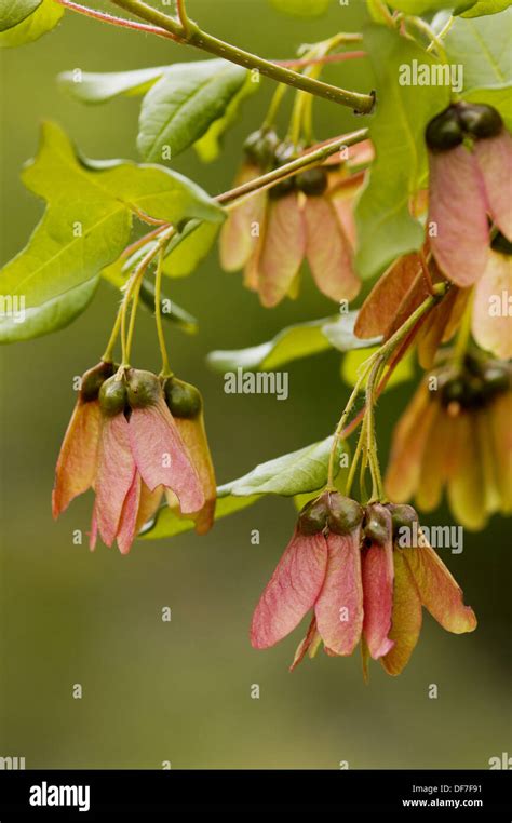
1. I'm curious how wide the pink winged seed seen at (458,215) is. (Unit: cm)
0.8 centimetres
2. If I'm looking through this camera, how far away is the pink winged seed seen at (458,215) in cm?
22.3 centimetres
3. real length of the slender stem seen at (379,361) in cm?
3.4 centimetres
